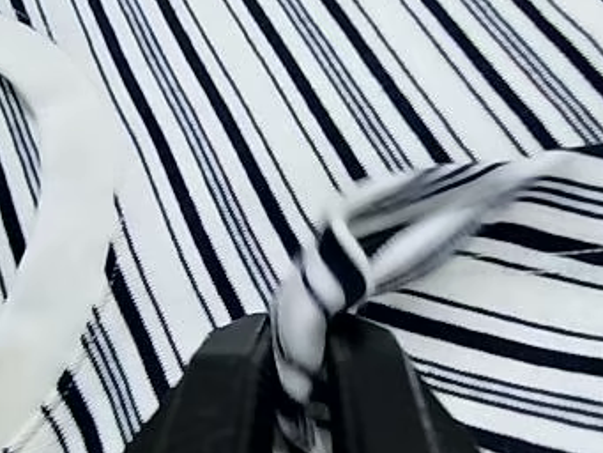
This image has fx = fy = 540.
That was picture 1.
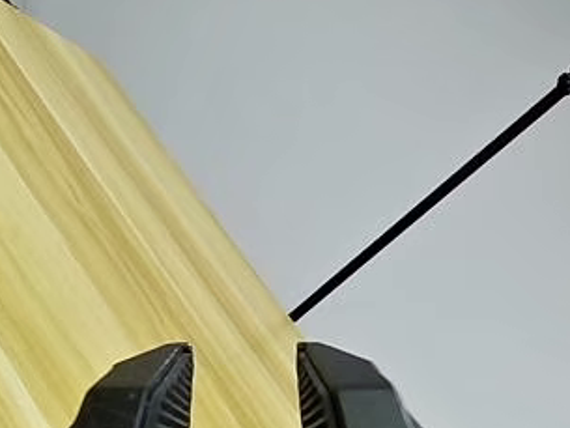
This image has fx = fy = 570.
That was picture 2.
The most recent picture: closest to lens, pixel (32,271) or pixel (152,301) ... pixel (32,271)
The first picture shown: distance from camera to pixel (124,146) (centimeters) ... 13.3
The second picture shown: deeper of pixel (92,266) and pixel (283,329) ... pixel (283,329)
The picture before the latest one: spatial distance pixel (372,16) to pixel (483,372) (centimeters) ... 9.0
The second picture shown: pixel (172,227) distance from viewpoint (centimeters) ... 66.4
